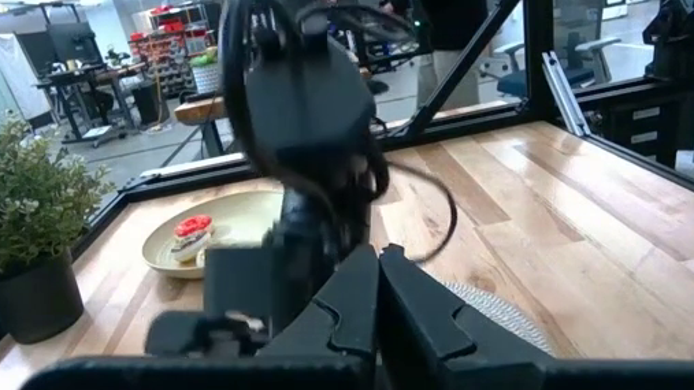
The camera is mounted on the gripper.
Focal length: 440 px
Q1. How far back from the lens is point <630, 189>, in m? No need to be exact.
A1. 0.50 m

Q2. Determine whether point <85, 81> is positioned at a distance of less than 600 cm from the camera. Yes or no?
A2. yes

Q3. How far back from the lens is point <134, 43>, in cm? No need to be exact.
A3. 392 cm

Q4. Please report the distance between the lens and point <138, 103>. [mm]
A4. 3955 mm

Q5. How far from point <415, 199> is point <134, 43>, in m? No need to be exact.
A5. 4.11 m

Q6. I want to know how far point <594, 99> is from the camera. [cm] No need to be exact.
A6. 79 cm

